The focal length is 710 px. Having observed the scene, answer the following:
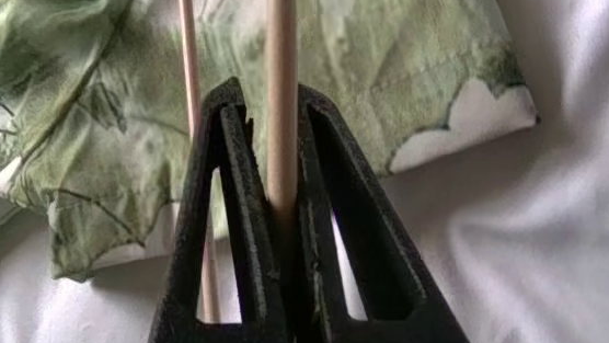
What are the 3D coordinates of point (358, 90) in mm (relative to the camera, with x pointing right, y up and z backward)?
(14, 23, -202)

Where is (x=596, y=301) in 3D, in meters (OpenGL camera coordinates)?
(0.068, -0.030, -0.177)

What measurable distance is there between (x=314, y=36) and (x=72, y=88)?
9.6 cm

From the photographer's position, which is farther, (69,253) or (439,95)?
(69,253)

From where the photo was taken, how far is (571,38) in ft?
0.59

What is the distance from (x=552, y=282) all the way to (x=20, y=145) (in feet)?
0.62

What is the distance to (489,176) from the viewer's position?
190mm

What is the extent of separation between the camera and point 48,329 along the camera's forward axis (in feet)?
0.86

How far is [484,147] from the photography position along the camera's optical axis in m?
0.19

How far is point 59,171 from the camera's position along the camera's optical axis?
0.24 metres

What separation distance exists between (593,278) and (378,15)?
8.7 centimetres

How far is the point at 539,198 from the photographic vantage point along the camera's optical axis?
0.18 m

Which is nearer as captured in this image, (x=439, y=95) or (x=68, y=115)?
(x=439, y=95)

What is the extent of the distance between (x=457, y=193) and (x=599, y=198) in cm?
3.4

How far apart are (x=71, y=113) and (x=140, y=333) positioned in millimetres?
83

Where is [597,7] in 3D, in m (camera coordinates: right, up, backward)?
(0.070, 0.040, -0.178)

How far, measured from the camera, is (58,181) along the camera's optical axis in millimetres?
232

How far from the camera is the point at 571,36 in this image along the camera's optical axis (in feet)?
0.59

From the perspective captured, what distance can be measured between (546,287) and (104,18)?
0.542 feet

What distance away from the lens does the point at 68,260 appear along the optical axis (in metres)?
0.23
